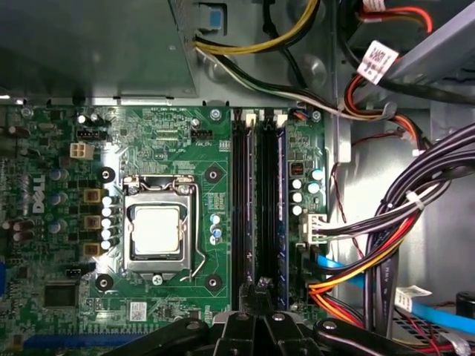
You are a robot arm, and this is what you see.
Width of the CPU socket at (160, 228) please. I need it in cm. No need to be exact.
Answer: 5 cm
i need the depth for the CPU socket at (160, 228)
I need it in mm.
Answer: 200 mm
